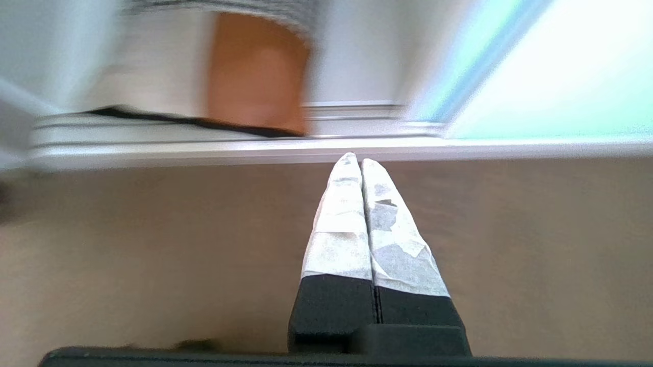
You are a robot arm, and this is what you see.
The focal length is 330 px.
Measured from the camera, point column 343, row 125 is 66.7 cm away.
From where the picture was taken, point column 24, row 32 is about 63.6 cm away.
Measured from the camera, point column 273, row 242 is 68.8 cm away.
